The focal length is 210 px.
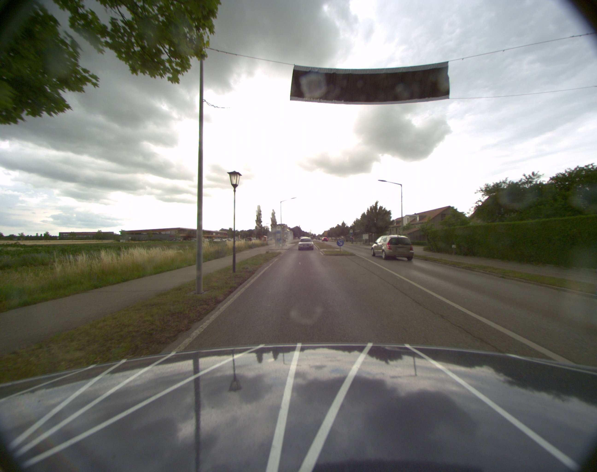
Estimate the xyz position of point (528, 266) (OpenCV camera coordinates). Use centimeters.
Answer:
(1087, 136, 997)

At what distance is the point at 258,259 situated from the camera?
1475 cm

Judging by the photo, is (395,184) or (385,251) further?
(395,184)

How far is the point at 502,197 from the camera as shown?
1787 centimetres

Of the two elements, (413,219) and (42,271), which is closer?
(42,271)

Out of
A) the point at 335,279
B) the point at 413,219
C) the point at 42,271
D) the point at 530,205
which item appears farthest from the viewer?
the point at 413,219

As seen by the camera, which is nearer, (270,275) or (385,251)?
(270,275)

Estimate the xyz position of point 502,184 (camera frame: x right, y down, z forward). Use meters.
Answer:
(17.53, -4.68, 18.10)

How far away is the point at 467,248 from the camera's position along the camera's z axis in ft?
46.3

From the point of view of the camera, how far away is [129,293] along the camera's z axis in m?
6.68

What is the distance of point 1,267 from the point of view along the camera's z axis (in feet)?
43.0

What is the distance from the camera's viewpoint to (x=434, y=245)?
17529 mm

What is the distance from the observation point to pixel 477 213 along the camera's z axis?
18.5 metres

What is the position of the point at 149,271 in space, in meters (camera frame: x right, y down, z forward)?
(-7.22, 1.60, 10.06)

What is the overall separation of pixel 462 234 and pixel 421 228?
26881 millimetres

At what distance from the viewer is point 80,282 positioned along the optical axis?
7.15 meters

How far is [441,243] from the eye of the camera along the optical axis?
16551 millimetres

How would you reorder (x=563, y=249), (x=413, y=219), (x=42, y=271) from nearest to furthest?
(x=563, y=249) < (x=42, y=271) < (x=413, y=219)

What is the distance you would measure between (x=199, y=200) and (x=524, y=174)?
23.8 meters

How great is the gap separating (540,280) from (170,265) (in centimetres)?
1597

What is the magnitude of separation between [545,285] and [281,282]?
841 cm

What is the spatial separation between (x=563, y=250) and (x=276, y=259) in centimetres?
1413

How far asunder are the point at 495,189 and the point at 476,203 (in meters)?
2.60
